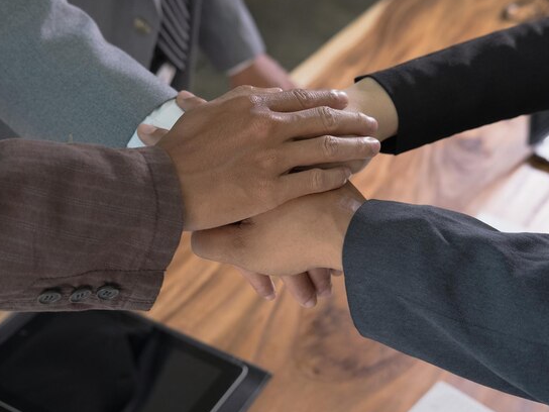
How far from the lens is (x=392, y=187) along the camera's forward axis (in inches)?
45.9

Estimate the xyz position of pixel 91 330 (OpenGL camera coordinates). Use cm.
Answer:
(-21, -15, -92)

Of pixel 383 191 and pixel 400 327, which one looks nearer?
pixel 400 327

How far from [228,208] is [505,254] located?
297 mm

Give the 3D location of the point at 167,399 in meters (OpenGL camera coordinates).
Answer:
(-0.12, -0.21, -0.85)

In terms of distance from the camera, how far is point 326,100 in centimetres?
95

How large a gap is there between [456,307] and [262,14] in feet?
8.78

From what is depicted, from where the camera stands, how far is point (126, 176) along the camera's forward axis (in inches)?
30.6

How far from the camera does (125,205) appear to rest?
76 centimetres

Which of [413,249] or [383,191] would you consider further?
[383,191]

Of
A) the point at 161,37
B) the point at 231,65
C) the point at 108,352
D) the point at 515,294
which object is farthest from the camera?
the point at 231,65

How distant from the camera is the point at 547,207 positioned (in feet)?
3.67

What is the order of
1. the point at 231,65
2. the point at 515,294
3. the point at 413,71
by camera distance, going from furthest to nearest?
1. the point at 231,65
2. the point at 413,71
3. the point at 515,294

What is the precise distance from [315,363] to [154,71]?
0.75 meters

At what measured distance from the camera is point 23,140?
766 millimetres

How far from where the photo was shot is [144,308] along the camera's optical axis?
81 centimetres

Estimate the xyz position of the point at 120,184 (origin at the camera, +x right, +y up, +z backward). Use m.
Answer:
(-0.15, 0.02, -0.77)

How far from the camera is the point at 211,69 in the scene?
2.89 meters

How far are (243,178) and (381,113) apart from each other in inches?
10.5

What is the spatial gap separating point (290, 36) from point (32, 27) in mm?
2119

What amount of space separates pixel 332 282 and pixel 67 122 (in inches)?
16.2

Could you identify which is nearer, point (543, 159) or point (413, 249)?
point (413, 249)

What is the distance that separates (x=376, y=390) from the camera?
34.1 inches
